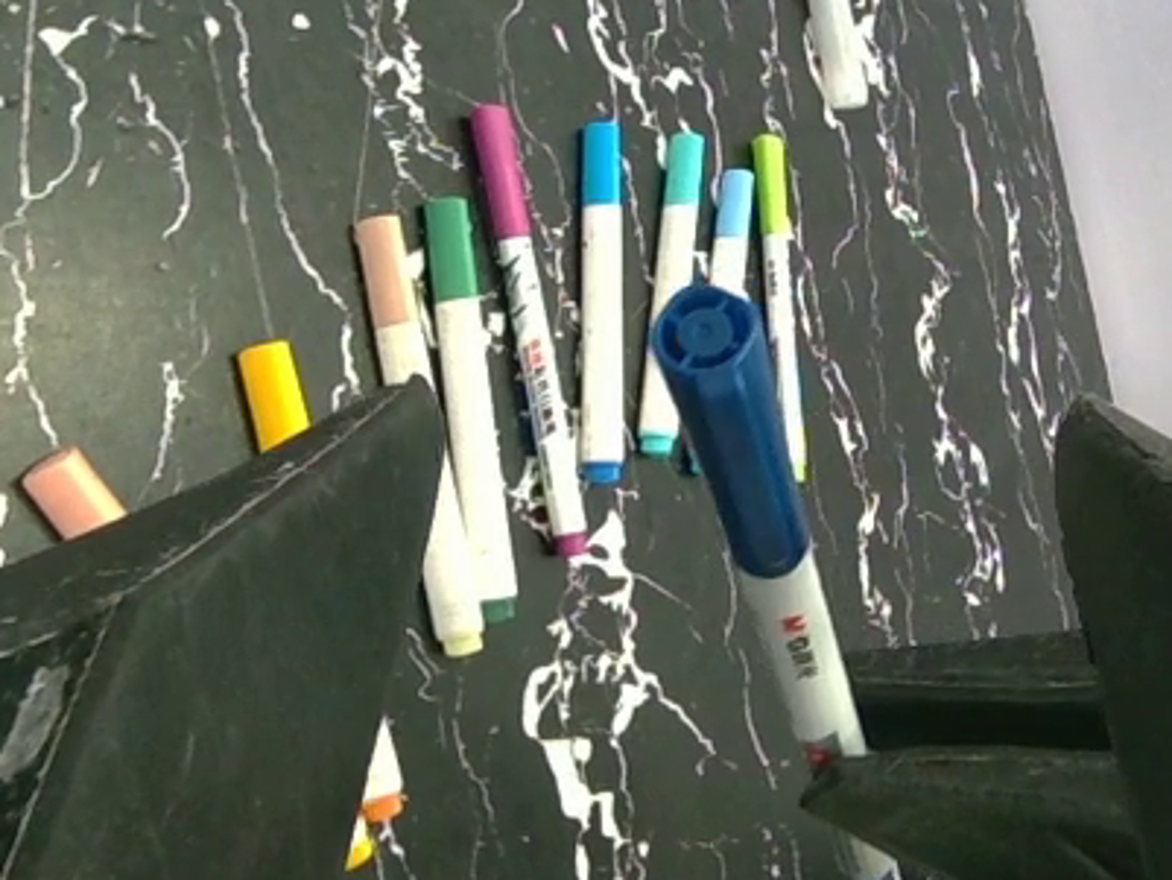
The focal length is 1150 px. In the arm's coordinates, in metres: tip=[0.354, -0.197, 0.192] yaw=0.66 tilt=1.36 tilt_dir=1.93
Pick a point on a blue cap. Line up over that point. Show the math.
Blue cap: at (711, 346)
Going straight down, the gripper lands at: (87, 509)
Error right in the picture: about -0.024 m (as if seen from straight overhead; perspective puts the point's pixel right of the landing spot)
Error up in the picture: about 0.002 m
Picture right, in the arm's axes = (cos(yaw), sin(yaw)) = (cos(0.66), sin(0.66)) = (0.790, 0.613)
Picture up, in the arm's axes = (-sin(yaw), cos(yaw)) = (-0.613, 0.790)
Move = error right * picture right + error up * picture up = -0.024 * (0.790, 0.613) + 0.002 * (-0.613, 0.790) = (-0.020, -0.013) m
Goal = tip + move = (0.354, -0.197) + (-0.020, -0.013) = (0.334, -0.210) m
Distance to move = sqrt((-0.020)^2 + (-0.013)^2) = 0.024 m
Lined up before the move (within 0.02 m)? 0.024 >= 0.02, so no
